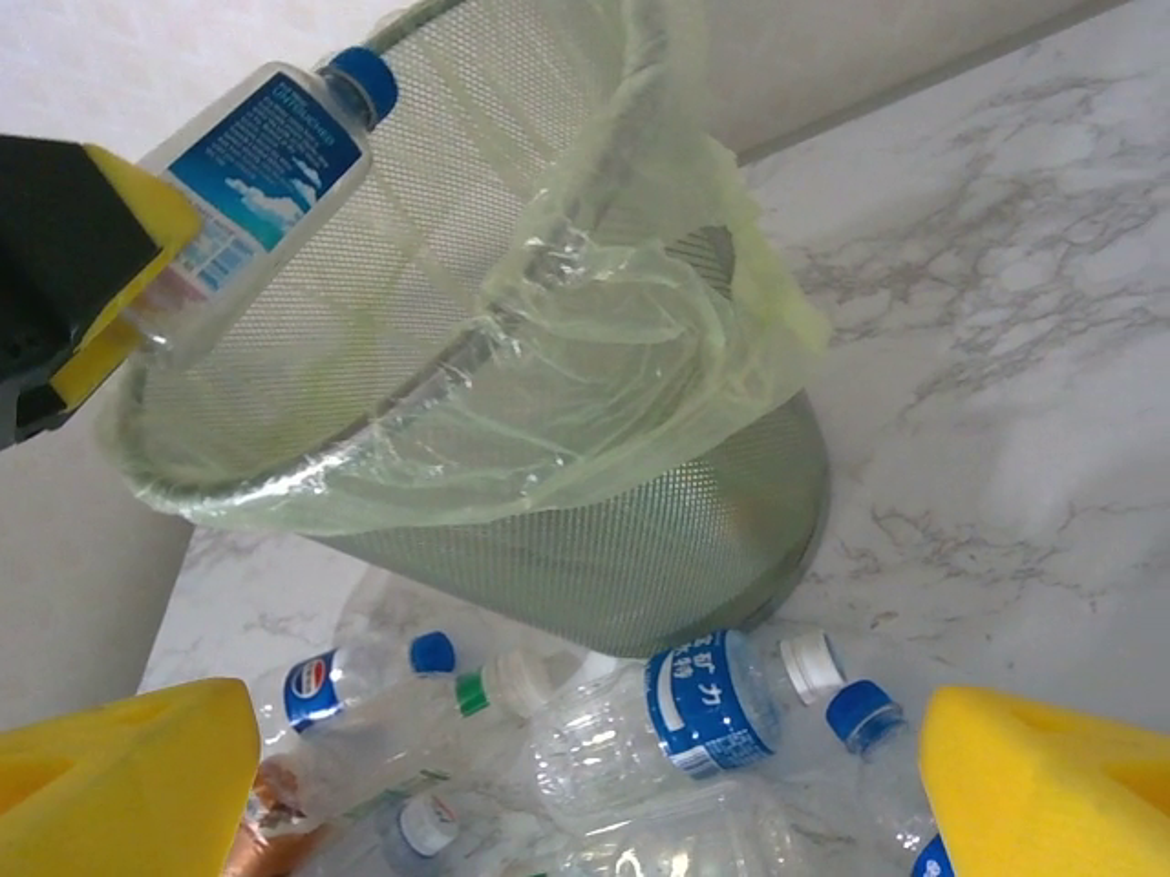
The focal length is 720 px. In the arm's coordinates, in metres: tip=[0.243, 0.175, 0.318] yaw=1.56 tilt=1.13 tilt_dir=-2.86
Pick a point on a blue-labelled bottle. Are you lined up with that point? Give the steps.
Blue-labelled bottle: at (713, 702)
Spot straight below the gripper: below the picture
Error right in the picture ≈ -0.080 m
Error up in the picture ≈ 0.070 m
Picture right, in the arm's axes = (cos(yaw), sin(yaw)) = (cos(1.56), sin(1.56)) = (0.011, 1.000)
Picture up, in the arm's axes = (-sin(yaw), cos(yaw)) = (-1.000, 0.011)
Move = error right * picture right + error up * picture up = -0.080 * (0.011, 1.000) + 0.070 * (-1.000, 0.011) = (-0.071, -0.079) m
Goal = tip + move = (0.243, 0.175) + (-0.071, -0.079) = (0.172, 0.096) m
Length of the move = sqrt((-0.071)^2 + (-0.079)^2) = 0.106 m
Lined up (within 0.02 m)? 0.106 >= 0.02, so no
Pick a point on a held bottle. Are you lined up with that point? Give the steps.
Held bottle: at (258, 154)
Spot straight below the gripper: below the picture
Error right in the picture ≈ -0.127 m
Error up in the picture ≈ 0.204 m
Picture right, in the arm's axes = (cos(yaw), sin(yaw)) = (cos(1.56), sin(1.56)) = (0.011, 1.000)
Picture up, in the arm's axes = (-sin(yaw), cos(yaw)) = (-1.000, 0.011)
Move = error right * picture right + error up * picture up = -0.127 * (0.011, 1.000) + 0.204 * (-1.000, 0.011) = (-0.205, -0.125) m
Goal = tip + move = (0.243, 0.175) + (-0.205, -0.125) = (0.038, 0.050) m
Length of the move = sqrt((-0.205)^2 + (-0.125)^2) = 0.240 m
Lined up (within 0.02 m)? 0.240 >= 0.02, so no
